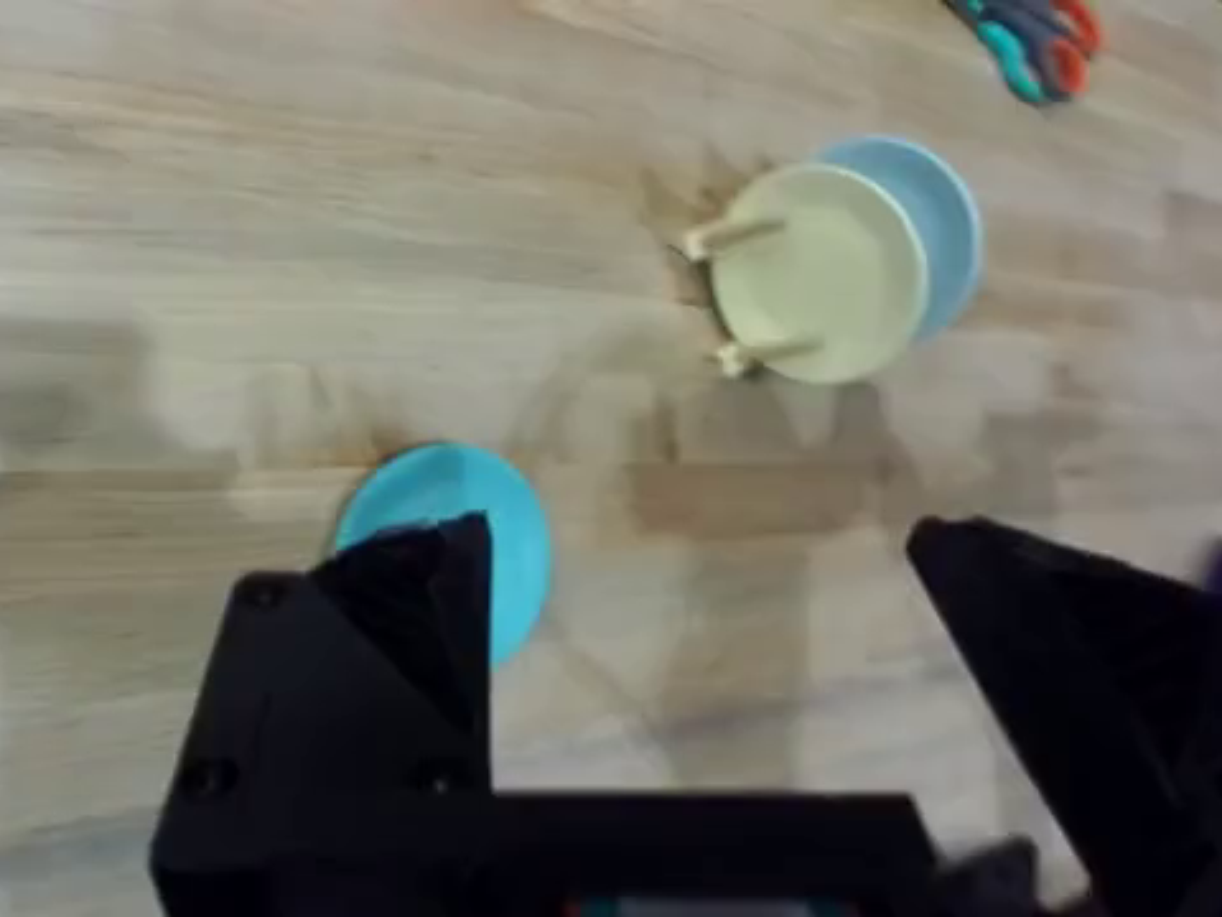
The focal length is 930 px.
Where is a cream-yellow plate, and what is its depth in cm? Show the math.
Position in the image: (823, 278)
Edge pixels: (817, 166), (817, 380)
Apparent span = 380 - 166 = 214 px
Physical span ≈ 10.9 cm
Distance from the camera = focal length × physical span / apparent span = 930 × 10.9 / 214 = 47.4 cm
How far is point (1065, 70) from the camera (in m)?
0.667
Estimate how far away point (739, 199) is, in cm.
48.7
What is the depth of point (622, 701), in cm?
50.3
